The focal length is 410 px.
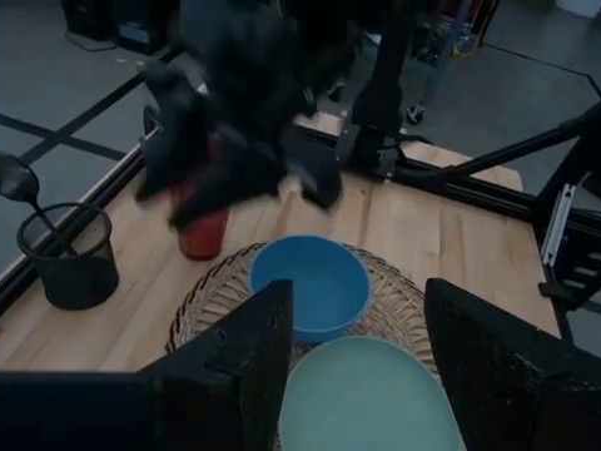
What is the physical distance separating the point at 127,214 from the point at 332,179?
470 mm

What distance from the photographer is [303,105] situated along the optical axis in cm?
29.2

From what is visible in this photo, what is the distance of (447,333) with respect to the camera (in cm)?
8.8

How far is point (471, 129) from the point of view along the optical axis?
2893mm

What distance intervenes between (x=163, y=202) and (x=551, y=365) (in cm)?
66.1

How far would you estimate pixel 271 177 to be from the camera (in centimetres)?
28.1

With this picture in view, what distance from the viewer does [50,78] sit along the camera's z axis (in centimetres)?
250.8

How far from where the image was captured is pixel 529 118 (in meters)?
3.213

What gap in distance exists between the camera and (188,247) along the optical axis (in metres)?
0.575

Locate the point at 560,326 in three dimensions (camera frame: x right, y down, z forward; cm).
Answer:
(41.3, 16.0, 61.1)

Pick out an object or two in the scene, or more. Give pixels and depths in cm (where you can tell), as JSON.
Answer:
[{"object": "black mesh holder", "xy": [69, 256]}, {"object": "red cup", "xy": [204, 232], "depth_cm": 55.1}, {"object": "dark spoon", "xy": [8, 176], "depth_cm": 47.1}]

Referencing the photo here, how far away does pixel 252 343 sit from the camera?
2.72 inches

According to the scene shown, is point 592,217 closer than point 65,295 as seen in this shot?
No

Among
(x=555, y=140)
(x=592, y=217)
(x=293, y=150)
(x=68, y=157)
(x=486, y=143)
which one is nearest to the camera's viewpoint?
(x=293, y=150)

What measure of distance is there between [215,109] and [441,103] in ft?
10.375

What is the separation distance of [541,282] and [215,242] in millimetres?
551

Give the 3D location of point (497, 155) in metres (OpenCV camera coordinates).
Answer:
(0.361, -0.127, 0.717)

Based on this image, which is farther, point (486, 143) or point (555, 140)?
point (486, 143)
